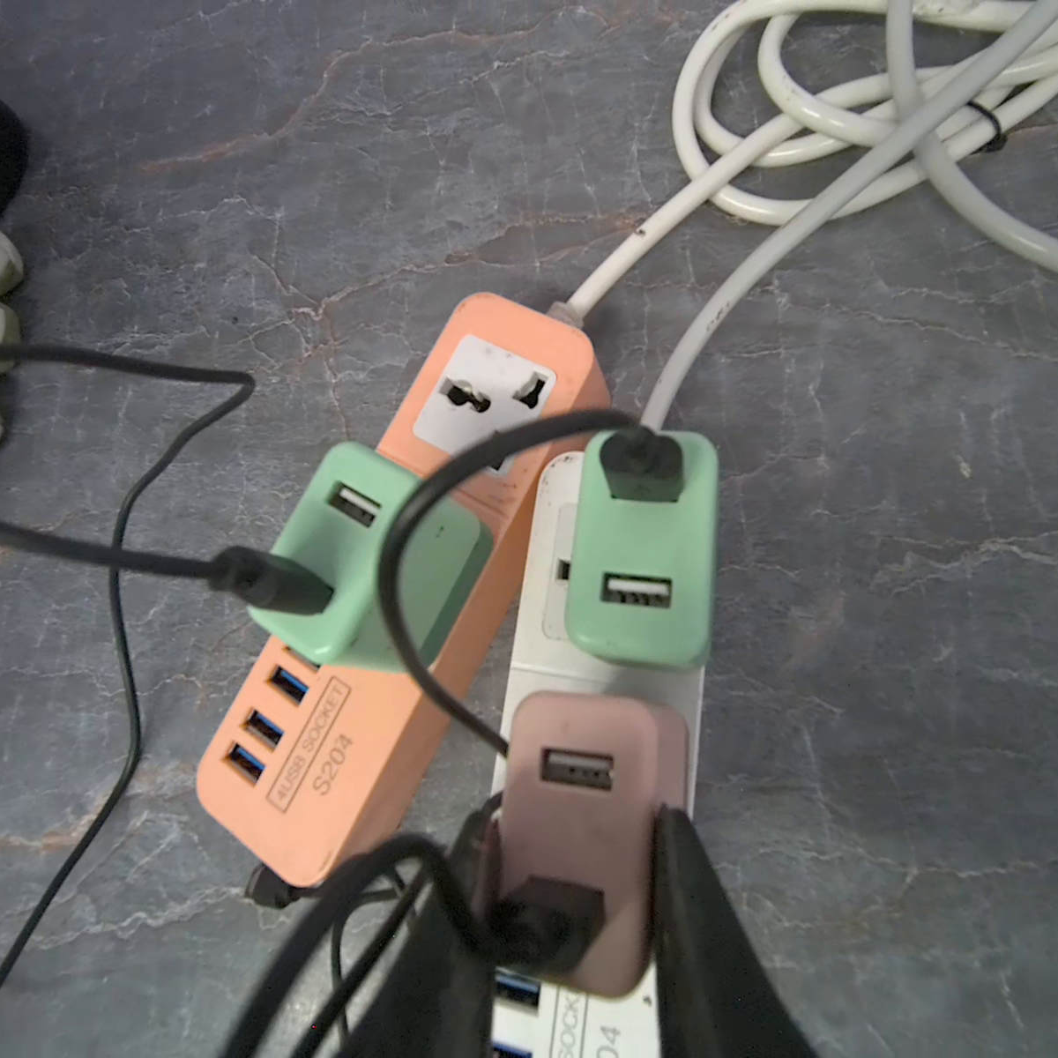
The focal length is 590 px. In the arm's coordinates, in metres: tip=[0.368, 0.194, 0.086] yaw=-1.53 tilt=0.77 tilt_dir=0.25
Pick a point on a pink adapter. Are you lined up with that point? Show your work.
Pink adapter: at (583, 795)
Spot straight below the gripper: (571, 852)
Error right in the picture ≈ 0.003 m
Error up in the picture ≈ 0.010 m
Picture right, in the arm's axes = (cos(yaw), sin(yaw)) = (cos(-1.53), sin(-1.53)) = (0.041, -0.999)
Picture up, in the arm's axes = (-sin(yaw), cos(yaw)) = (0.999, 0.041)
Move = error right × picture right + error up × picture up = 0.003 × (0.041, -0.999) + 0.010 × (0.999, 0.041) = (0.010, -0.003) m
Target = tip + move = (0.368, 0.194) + (0.010, -0.003) = (0.378, 0.191) m
Distance to move = √(0.010² + (-0.003)²) = 0.010 m
Lined up (within 0.02 m)? 0.010 < 0.02, so yes
